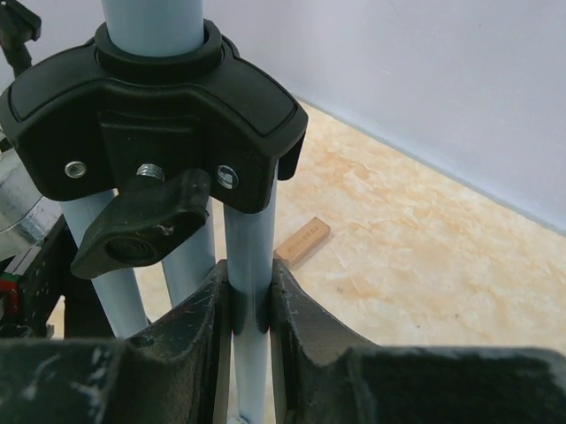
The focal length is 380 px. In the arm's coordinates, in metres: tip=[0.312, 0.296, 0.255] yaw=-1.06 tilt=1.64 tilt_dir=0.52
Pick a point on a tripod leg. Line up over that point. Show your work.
Tripod leg: pixel (248, 227)
Spot straight below the gripper: (252, 267)
Offset right in the image: about -0.003 m
Offset up in the image: about -0.016 m (measured parallel to the ground, though from here the point appears above the landing spot)
Image right, in the arm's axes = (cos(yaw), sin(yaw)) = (cos(-1.06), sin(-1.06)) = (0.489, -0.872)
Image up, in the arm's axes = (-sin(yaw), cos(yaw)) = (0.872, 0.489)
Move = offset right * image right + offset up * image up = -0.003 * (0.489, -0.872) + (-0.016) * (0.872, 0.489) = (-0.015, -0.005) m
Goal = tip + move = (0.312, 0.296) + (-0.015, -0.005) = (0.297, 0.291) m
Length of the move = sqrt((-0.015)^2 + (-0.005)^2) = 0.016 m
Lined up before the move (within 0.02 m)? 0.016 < 0.02, so yes
